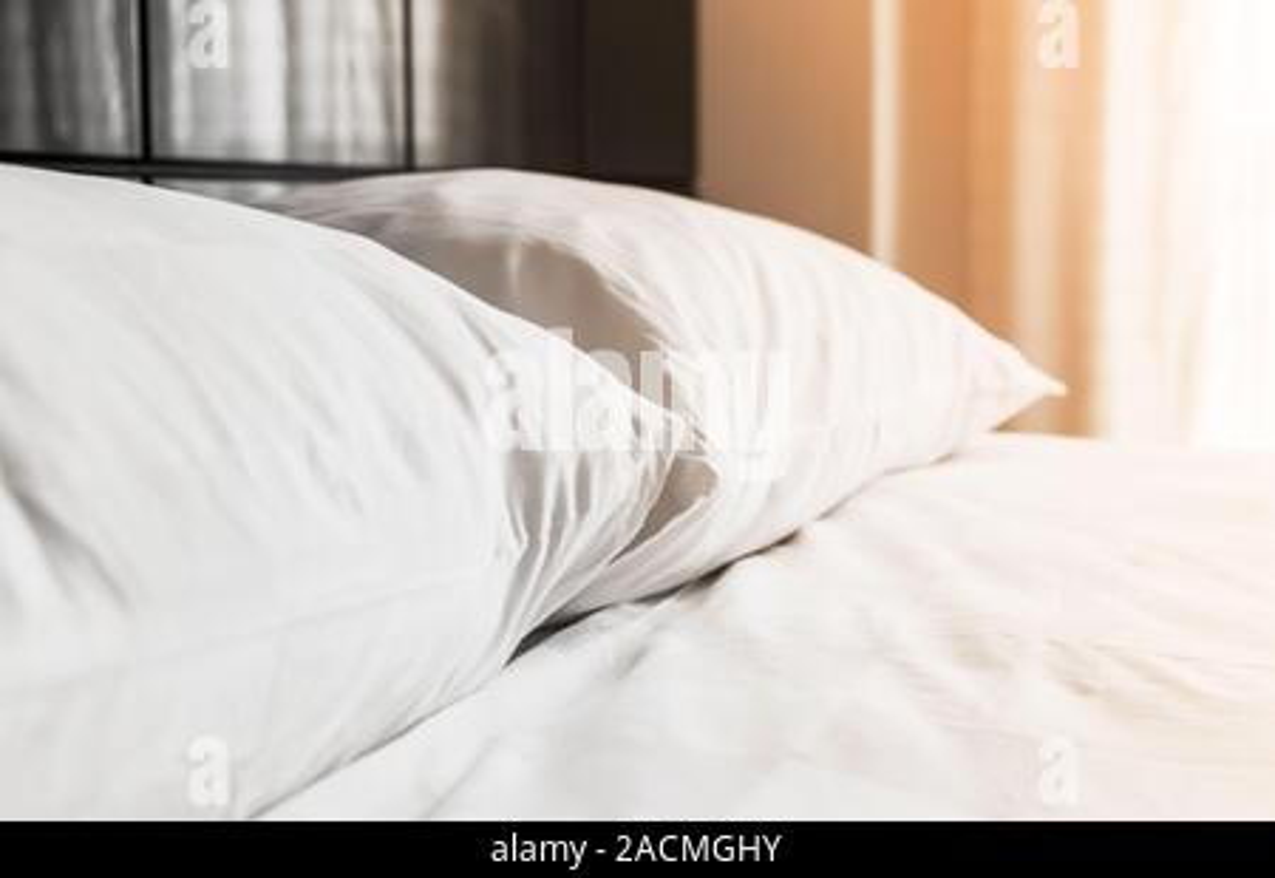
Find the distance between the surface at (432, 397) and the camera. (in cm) 125.0 cm.
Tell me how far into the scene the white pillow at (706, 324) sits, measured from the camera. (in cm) 159.5 cm.
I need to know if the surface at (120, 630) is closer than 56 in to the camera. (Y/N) Y.
